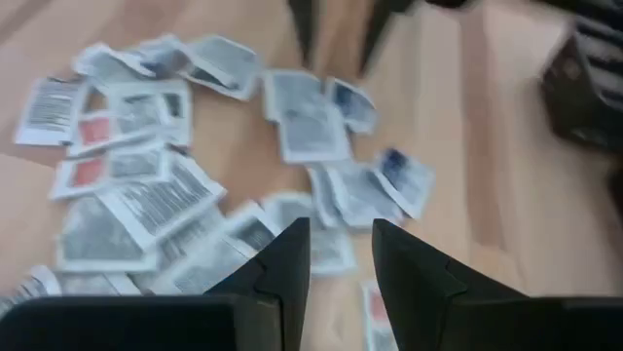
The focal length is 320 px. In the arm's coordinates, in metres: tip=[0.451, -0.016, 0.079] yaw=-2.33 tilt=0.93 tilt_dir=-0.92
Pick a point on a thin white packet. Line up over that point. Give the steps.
Thin white packet: at (154, 208)
Where the gripper would land: (298, 285)
Gap right in the image ≈ -0.085 m
Gap up in the image ≈ 0.035 m
Image right, in the arm's axes = (cos(yaw), sin(yaw)) = (cos(-2.33), sin(-2.33)) = (-0.688, -0.725)
Image up, in the arm's axes = (-sin(yaw), cos(yaw)) = (0.725, -0.688)
Move = gap right · image right + gap up · image up = -0.085 · (-0.688, -0.725) + 0.035 · (0.725, -0.688) = (0.084, 0.038) m
Target = tip + move = (0.451, -0.016) + (0.084, 0.038) = (0.535, 0.022) m
Distance to move = √(0.084² + 0.038²) = 0.092 m
Lined up before the move (within 0.02 m)? 0.092 ≥ 0.02, so no
